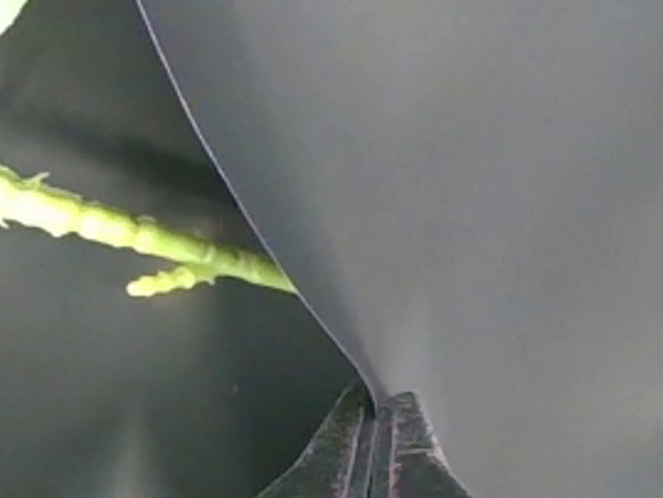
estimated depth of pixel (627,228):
19.6 cm
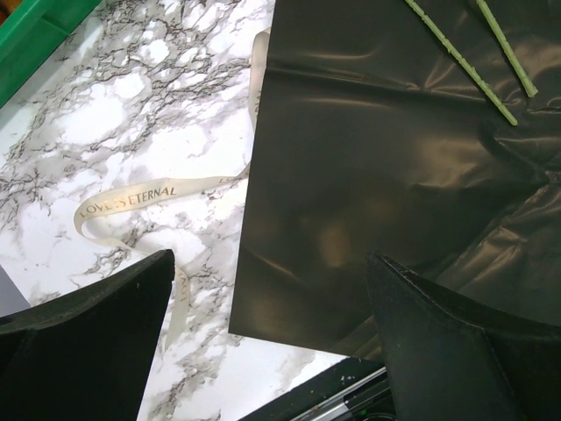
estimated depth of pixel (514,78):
29.6 cm
